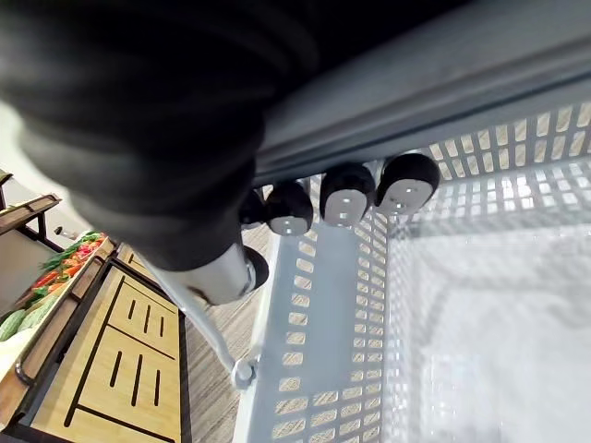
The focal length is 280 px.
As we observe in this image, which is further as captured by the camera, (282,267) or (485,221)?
(485,221)

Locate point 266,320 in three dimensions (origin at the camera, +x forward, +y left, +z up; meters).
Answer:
(0.168, 0.013, -0.053)

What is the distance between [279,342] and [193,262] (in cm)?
11.5

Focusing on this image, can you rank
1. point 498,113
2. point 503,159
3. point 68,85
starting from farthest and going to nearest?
point 503,159 → point 498,113 → point 68,85

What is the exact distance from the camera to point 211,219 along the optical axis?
0.068m

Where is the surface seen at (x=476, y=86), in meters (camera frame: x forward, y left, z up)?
(0.055, -0.037, 0.029)

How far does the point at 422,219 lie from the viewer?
30.9 cm

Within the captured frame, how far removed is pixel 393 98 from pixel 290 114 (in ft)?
0.079

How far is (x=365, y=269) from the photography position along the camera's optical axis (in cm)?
27.4

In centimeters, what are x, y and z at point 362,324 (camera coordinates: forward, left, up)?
(25.8, -6.8, -8.5)

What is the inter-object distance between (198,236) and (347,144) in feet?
0.150

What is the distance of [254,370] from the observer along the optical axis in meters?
0.159

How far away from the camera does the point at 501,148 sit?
0.245m

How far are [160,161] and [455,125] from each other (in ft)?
0.218

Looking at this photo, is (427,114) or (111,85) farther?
(427,114)

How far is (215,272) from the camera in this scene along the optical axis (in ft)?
0.277

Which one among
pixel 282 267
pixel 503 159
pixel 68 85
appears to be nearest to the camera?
pixel 68 85

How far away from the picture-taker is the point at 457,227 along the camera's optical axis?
0.930 feet

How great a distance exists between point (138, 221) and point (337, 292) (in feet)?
0.659

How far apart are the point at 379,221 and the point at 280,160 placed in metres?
0.247

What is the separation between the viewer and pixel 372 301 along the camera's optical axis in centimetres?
27.9

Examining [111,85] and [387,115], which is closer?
[111,85]

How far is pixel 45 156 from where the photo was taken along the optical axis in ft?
0.173
